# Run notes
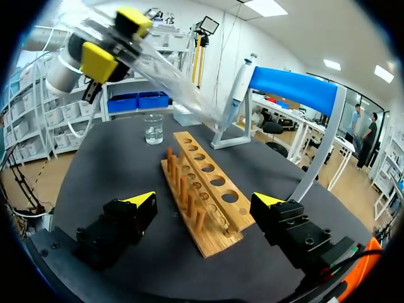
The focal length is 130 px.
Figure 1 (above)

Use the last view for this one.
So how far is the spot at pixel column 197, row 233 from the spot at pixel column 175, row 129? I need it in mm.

423

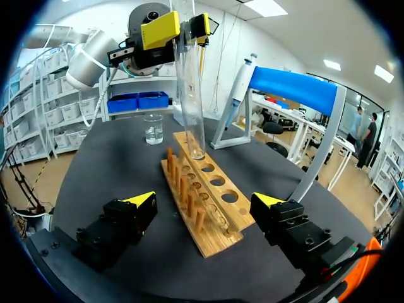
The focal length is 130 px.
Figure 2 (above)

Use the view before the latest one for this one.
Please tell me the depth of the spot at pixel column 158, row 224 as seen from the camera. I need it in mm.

186

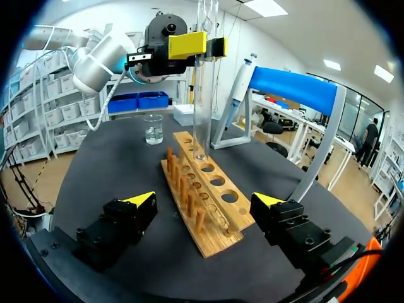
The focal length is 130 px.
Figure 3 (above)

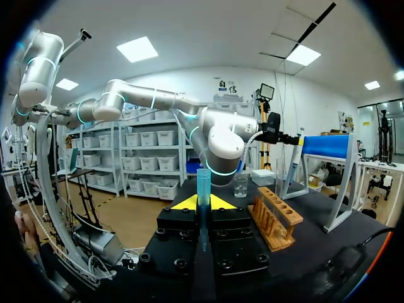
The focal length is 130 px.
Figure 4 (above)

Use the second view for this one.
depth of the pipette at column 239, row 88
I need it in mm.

308

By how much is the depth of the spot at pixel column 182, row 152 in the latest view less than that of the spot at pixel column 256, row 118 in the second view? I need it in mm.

718

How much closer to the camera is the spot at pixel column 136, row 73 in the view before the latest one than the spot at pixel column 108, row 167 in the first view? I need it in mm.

67

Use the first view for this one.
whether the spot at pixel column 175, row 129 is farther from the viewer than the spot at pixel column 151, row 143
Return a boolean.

True

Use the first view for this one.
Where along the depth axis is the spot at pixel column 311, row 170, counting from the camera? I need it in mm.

181

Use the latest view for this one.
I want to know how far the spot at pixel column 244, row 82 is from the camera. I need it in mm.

2476

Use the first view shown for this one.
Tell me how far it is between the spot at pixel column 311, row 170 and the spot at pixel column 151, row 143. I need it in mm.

428

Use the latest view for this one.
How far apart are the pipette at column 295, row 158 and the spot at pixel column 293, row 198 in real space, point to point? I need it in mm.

191

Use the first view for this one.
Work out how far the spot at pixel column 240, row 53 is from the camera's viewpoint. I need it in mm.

2339

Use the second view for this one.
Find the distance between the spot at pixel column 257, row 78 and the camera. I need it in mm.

293

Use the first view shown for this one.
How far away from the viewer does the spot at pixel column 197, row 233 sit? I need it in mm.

170

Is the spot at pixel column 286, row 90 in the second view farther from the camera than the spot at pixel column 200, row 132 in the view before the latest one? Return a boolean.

True

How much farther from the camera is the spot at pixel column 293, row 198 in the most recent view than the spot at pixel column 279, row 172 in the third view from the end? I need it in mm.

122

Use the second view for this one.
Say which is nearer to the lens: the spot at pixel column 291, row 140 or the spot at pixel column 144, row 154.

spot at pixel column 144, row 154

